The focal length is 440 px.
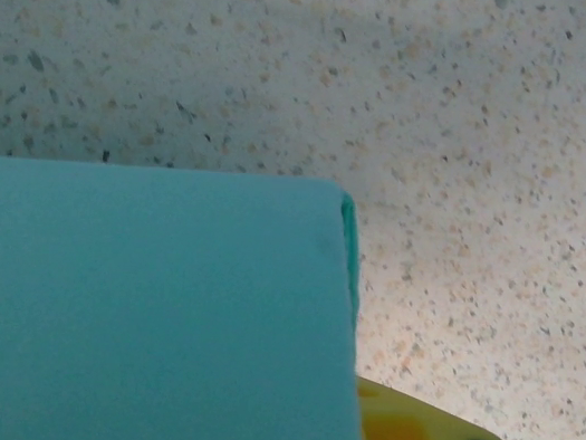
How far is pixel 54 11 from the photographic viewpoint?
0.118m

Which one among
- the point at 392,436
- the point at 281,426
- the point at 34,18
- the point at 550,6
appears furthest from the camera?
the point at 550,6

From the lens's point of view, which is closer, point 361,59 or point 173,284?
point 173,284

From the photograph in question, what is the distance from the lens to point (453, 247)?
15.1 cm

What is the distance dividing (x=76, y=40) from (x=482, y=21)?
0.394 ft

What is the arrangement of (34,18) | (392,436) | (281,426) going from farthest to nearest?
(34,18) > (392,436) > (281,426)

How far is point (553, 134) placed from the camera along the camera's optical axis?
148 mm

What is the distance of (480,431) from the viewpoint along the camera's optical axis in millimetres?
63

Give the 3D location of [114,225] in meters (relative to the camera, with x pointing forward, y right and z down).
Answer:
(0.052, -0.021, 0.001)

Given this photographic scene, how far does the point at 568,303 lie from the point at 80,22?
0.191 m

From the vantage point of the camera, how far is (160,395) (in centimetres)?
4.5

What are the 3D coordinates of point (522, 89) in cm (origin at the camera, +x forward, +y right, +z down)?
(14.3, 7.7, -4.3)

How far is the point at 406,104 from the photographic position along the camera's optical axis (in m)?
0.138

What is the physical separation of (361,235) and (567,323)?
96mm

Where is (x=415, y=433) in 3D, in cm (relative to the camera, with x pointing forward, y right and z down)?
(6.7, 1.9, 3.4)

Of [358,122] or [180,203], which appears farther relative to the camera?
[358,122]

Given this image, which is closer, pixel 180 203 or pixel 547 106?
pixel 180 203

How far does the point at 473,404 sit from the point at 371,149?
4.34 inches

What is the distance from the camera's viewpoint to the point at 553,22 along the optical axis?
0.140 meters

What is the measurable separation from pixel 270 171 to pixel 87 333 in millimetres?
95

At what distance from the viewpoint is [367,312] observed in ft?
0.497

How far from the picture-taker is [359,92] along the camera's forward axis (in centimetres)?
13.5
